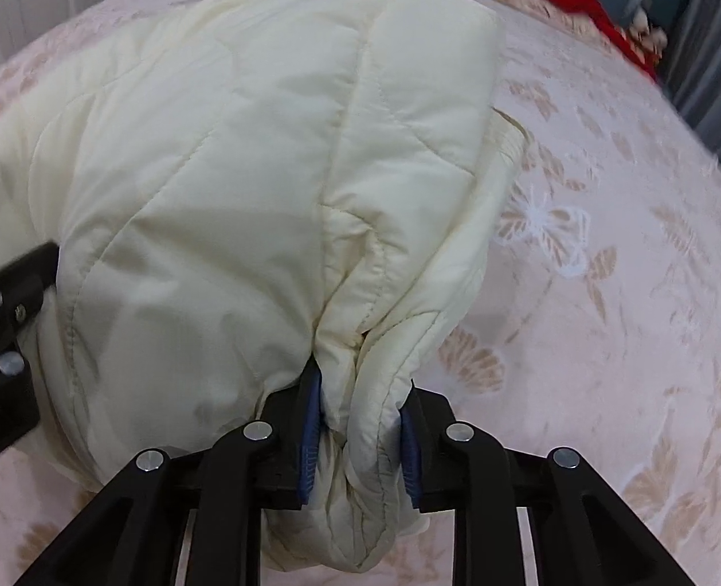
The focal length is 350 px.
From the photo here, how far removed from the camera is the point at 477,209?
11.4cm

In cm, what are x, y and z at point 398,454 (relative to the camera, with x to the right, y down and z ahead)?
(1.1, 4.5, 9.1)

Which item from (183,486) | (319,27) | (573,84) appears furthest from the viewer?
(573,84)

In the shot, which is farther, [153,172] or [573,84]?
[573,84]

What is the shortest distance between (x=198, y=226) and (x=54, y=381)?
7.1cm

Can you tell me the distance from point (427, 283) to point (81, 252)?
10.2cm

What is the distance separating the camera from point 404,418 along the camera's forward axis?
89 millimetres

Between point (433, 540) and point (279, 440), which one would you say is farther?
point (433, 540)

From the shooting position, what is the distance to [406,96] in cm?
9.8

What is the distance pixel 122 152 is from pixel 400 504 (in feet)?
0.444

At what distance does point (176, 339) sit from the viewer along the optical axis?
8.0 cm

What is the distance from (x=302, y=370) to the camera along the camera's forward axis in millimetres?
102

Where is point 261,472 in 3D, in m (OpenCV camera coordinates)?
(-0.021, 0.039, 0.068)

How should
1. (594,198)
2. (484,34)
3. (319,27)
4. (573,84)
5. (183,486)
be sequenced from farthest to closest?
(573,84) > (594,198) > (484,34) > (319,27) > (183,486)

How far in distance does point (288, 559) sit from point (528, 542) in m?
0.113

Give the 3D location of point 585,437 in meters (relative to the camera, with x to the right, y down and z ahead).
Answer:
(0.127, 0.082, 0.159)

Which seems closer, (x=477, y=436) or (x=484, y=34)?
(x=477, y=436)

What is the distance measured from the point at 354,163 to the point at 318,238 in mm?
24

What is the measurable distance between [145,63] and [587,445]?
281mm

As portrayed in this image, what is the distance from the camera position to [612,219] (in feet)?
0.873

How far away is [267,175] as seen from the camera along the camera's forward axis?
0.086m

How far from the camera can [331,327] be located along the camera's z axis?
10.3cm

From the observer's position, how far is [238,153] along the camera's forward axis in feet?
0.270
